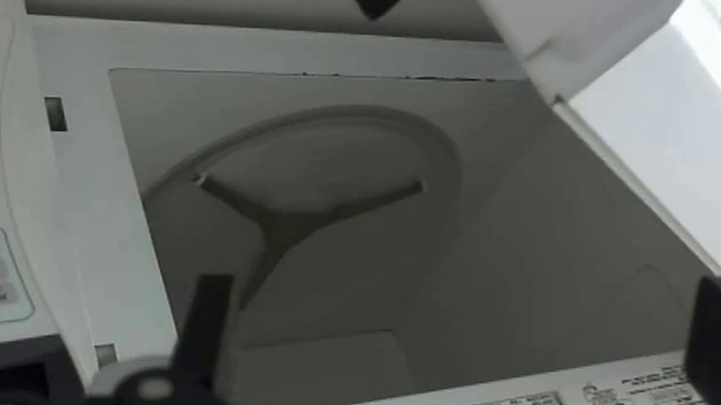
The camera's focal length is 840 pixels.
If I'm looking through this camera, how far away is the spot at 290,120? -> 54 centimeters
Which one is more in the foreground, the spot at 108,61 or the spot at 469,339? -> The spot at 108,61
Which one is closer up, the spot at 392,235 or the spot at 199,27? -> The spot at 199,27
Check whether the distance from the camera to the spot at 355,339 is below 200 centimeters. Reply YES or NO. -> YES
Camera-to-spot at 394,124 range? -> 59 centimeters
How far off is the spot at 469,339 from the spot at 290,120? -> 30 centimeters
